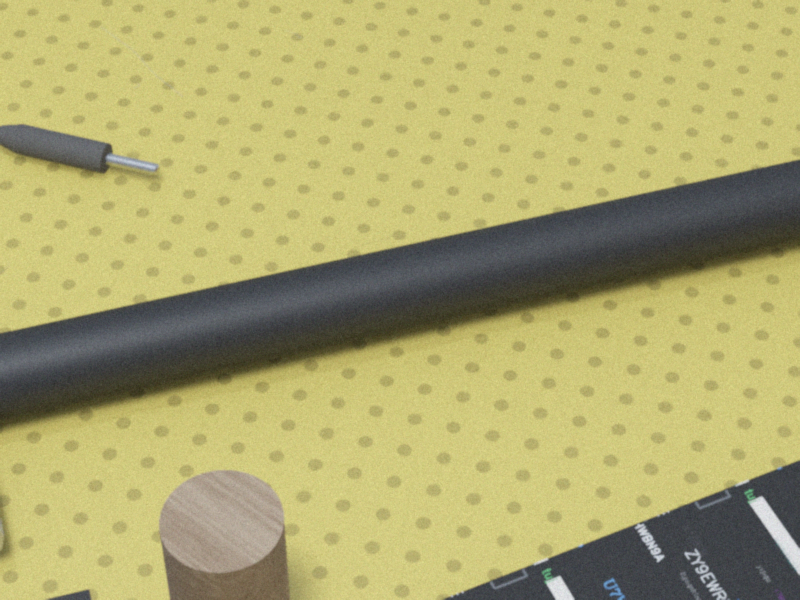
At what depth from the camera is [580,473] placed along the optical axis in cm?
58.1

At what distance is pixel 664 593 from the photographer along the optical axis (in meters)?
0.532

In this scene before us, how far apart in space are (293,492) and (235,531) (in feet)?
0.251

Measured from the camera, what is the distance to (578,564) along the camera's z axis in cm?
53.8

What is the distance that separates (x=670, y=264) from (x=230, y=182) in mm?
145

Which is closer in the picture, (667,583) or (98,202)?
(667,583)

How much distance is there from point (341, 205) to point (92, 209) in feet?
0.260

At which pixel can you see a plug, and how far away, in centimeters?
(69, 150), 65.4 centimeters

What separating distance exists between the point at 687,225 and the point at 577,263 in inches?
1.42

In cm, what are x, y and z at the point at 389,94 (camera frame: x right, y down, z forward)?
(-0.4, -6.9, 68.4)

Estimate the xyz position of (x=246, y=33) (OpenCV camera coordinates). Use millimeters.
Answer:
(-53, -92, 705)

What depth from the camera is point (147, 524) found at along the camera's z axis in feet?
1.866

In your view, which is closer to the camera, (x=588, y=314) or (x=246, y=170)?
(x=588, y=314)

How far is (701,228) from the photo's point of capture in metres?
0.615

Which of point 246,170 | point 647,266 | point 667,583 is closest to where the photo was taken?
point 667,583

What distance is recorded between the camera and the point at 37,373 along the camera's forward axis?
577mm

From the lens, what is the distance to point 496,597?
0.531m

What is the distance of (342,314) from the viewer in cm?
59.4
